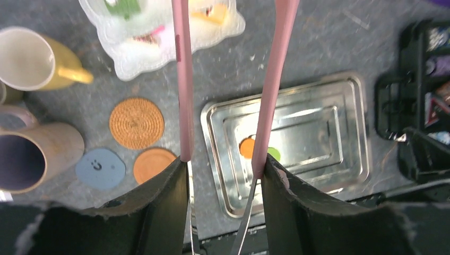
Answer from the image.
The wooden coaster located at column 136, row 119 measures 9.9 centimeters across.
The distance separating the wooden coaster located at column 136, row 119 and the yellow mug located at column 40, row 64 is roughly 17.1 centimeters.
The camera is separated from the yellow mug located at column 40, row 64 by 36.8 centimeters.
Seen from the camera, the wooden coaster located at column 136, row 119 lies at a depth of 43.1 centimeters.
